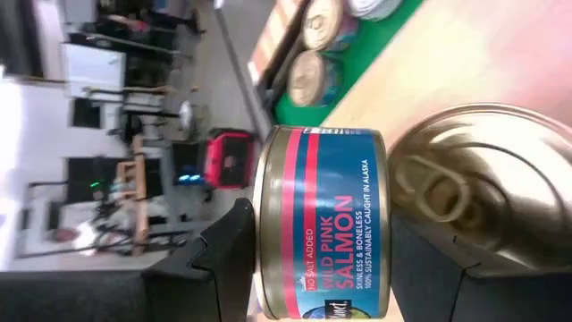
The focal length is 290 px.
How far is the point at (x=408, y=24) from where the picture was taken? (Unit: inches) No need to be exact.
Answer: 7 in
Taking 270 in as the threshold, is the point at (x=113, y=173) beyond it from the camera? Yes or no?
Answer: no
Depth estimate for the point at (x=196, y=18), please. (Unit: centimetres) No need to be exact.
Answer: 391 cm
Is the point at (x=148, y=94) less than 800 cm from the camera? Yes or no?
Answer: yes
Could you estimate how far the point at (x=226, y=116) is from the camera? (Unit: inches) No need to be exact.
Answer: 118 in
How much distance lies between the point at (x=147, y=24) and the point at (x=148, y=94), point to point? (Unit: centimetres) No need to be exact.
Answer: 95 cm
